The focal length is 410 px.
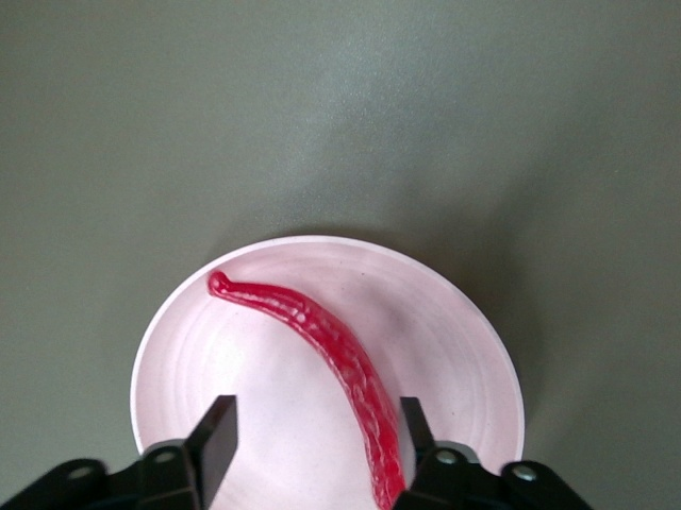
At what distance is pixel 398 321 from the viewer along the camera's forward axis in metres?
0.209

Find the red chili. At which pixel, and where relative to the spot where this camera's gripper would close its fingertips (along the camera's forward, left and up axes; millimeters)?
(330, 356), offset (42, -4, 14)

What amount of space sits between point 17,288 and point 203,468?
19.3 cm

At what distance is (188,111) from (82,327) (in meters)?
0.139

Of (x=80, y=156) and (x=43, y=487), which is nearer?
(x=43, y=487)

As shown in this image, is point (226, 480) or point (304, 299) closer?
point (304, 299)

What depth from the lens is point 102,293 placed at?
230 mm

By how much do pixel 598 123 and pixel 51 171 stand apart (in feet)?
0.903

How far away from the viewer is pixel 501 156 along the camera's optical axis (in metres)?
0.195

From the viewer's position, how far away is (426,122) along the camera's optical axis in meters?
0.195

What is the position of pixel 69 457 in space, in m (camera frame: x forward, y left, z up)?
(0.256, 0.172, -0.124)

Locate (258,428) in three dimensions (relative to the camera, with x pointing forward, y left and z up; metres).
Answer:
(0.230, 0.048, -0.095)

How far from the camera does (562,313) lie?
0.679 ft

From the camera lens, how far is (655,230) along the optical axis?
19.4 centimetres

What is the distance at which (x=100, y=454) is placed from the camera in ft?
0.831

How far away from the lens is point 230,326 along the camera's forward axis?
0.216 meters

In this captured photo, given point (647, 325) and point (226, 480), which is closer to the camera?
point (647, 325)

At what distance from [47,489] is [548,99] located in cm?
22.7
